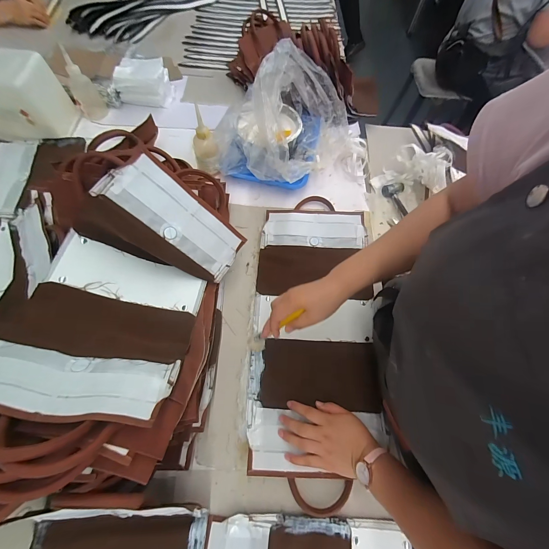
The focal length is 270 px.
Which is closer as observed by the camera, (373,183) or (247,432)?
(247,432)

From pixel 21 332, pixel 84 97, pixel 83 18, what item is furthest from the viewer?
pixel 83 18

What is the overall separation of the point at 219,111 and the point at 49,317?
2.452 feet

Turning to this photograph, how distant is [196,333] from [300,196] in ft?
1.382

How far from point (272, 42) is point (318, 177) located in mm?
506

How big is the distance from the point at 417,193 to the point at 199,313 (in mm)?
648

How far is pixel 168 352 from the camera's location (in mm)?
415

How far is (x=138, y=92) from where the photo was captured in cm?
76.7

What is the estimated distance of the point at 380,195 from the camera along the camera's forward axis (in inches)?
28.23

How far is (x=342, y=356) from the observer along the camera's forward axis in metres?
0.514

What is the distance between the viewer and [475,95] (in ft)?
4.176

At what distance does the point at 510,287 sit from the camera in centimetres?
16.8

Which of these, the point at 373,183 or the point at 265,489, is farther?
the point at 373,183

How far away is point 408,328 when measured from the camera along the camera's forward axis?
283 millimetres

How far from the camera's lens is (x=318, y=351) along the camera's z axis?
0.521 metres

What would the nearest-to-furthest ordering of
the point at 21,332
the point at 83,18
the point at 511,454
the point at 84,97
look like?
the point at 511,454, the point at 21,332, the point at 84,97, the point at 83,18

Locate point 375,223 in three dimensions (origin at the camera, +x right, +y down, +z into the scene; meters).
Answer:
(0.262, -0.131, 0.689)

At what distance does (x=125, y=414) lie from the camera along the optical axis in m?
0.300

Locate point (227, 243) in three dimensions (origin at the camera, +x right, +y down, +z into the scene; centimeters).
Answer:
(-9.2, -5.9, 51.6)

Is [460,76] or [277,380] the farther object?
[460,76]

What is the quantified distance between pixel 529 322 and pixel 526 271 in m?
0.030

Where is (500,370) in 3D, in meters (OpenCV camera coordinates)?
(0.146, 0.062, 0.172)

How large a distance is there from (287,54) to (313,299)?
0.516m
